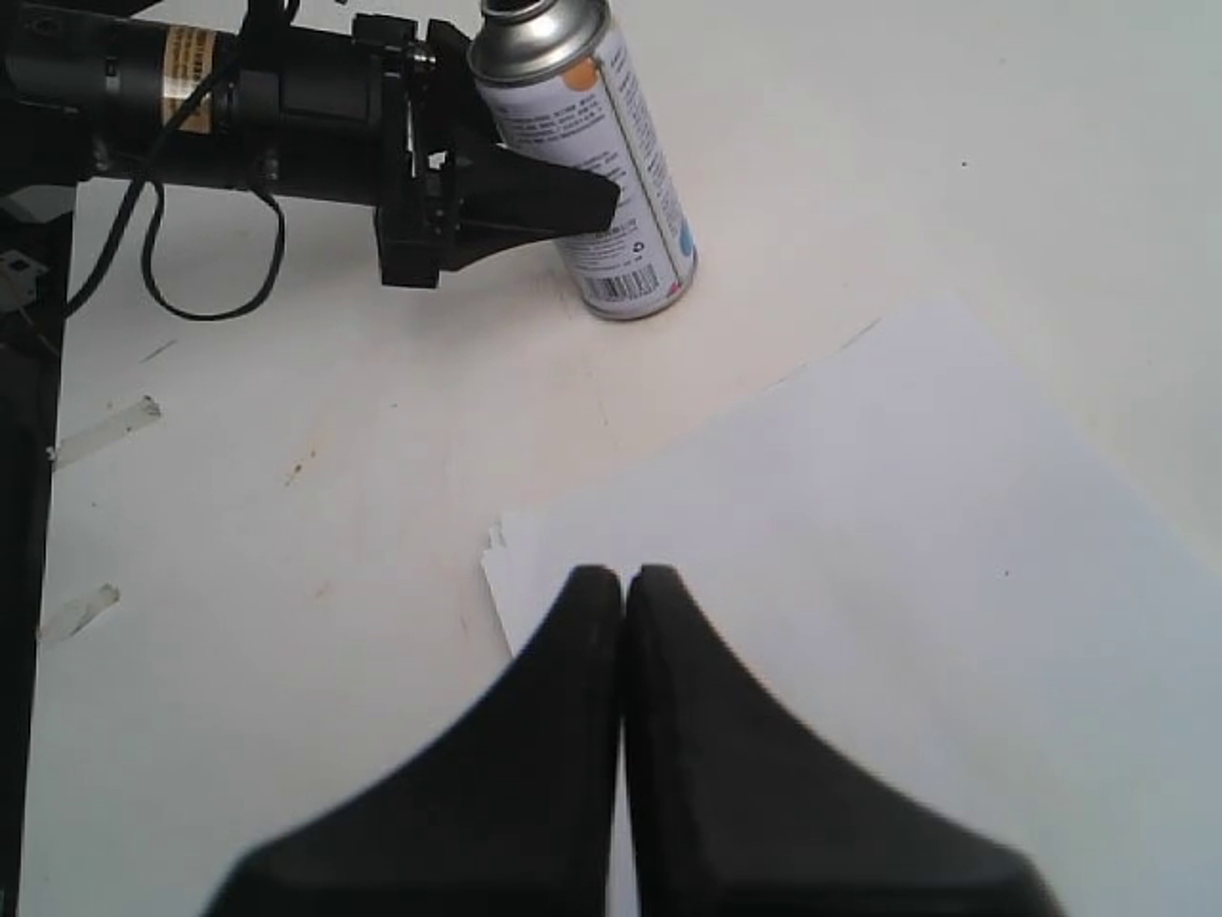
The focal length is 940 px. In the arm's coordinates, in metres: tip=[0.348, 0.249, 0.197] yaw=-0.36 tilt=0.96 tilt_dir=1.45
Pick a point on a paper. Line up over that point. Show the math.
Paper: pixel (905, 543)
Spot straight below the gripper: (819, 880)
Gap right in the picture ~ 0.043 m
Gap up in the picture ~ 0.108 m
Picture right, in the arm's axes = (cos(yaw), sin(yaw)) = (cos(-0.36), sin(-0.36)) = (0.936, -0.352)
Picture up, in the arm's axes = (-sin(yaw), cos(yaw)) = (0.352, 0.936)
Move = gap right * picture right + gap up * picture up = 0.043 * (0.936, -0.352) + 0.108 * (0.352, 0.936) = (0.078, 0.086) m
Target = tip + move = (0.348, 0.249) + (0.078, 0.086) = (0.426, 0.335) m
Distance to move = sqrt(0.078**2 + 0.086**2) = 0.116 m
Lined up before moving (within 0.02 m)? 0.116 >= 0.02, so no
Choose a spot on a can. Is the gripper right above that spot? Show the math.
Can: pixel (554, 71)
Spot straight below the gripper: (819, 880)
Gap right in the picture ~ -0.051 m
Gap up in the picture ~ 0.246 m
Picture right, in the arm's axes = (cos(yaw), sin(yaw)) = (cos(-0.36), sin(-0.36)) = (0.936, -0.352)
Picture up, in the arm's axes = (-sin(yaw), cos(yaw)) = (0.352, 0.936)
Move = gap right * picture right + gap up * picture up = -0.051 * (0.936, -0.352) + 0.246 * (0.352, 0.936) = (0.039, 0.248) m
Target = tip + move = (0.348, 0.249) + (0.039, 0.248) = (0.387, 0.497) m
Distance to move = sqrt(0.039**2 + 0.248**2) = 0.251 m
Lined up (within 0.02 m)? 0.251 >= 0.02, so no
